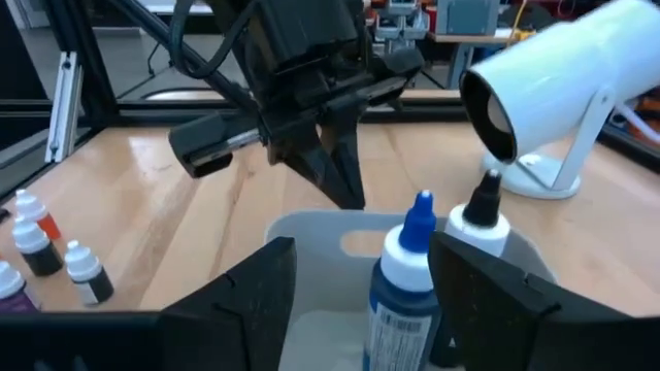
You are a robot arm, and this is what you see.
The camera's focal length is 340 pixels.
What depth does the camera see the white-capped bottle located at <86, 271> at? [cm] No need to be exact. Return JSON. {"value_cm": 22}
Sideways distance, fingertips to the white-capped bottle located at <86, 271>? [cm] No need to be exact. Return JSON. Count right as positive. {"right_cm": -17}
